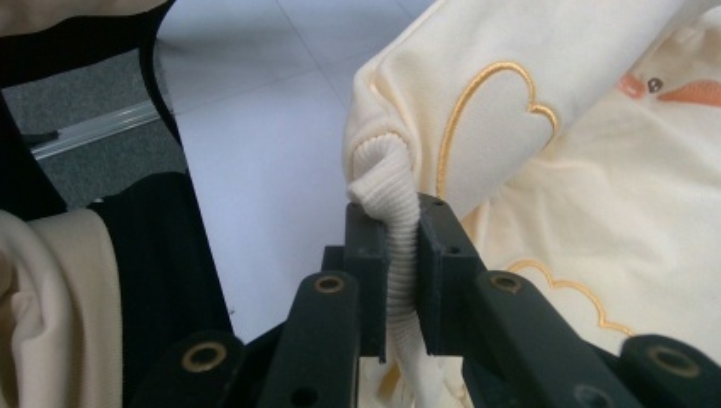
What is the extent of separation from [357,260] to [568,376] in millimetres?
42

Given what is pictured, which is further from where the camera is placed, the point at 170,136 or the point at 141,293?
the point at 170,136

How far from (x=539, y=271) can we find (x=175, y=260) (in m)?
0.24

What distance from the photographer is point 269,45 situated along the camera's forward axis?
0.29 m

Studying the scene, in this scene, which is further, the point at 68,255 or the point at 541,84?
the point at 68,255

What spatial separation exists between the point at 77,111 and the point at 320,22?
1229 mm

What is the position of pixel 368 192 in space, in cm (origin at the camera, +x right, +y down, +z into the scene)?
(0.2, -0.3, 9.3)

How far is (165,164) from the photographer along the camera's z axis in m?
1.05

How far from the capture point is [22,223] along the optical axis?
263 mm

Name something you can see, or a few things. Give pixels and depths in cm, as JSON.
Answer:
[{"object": "ribbed cuff", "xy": [386, 170], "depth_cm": 9.5}]

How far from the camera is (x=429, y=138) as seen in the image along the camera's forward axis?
14.8 cm

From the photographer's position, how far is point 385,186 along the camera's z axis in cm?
9.3

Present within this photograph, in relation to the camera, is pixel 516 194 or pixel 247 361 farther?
pixel 516 194

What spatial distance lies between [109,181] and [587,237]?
3.815 feet

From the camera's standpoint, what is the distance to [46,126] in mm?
1133

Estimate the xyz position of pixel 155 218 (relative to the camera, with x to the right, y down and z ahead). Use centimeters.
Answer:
(-16.3, 1.2, 29.3)

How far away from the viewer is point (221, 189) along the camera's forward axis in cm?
22.2

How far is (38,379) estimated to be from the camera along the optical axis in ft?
0.63
